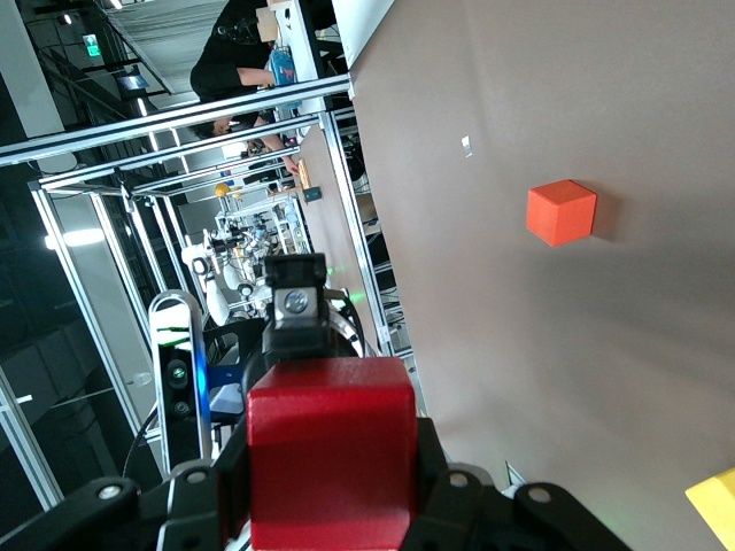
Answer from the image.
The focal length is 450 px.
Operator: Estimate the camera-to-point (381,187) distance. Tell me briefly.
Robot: About 49.1 inches from the camera.
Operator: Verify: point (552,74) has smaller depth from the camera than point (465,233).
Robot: Yes.
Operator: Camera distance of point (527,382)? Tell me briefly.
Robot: Around 28.5 inches.
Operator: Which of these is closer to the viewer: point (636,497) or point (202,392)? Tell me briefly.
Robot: I'd say point (202,392).
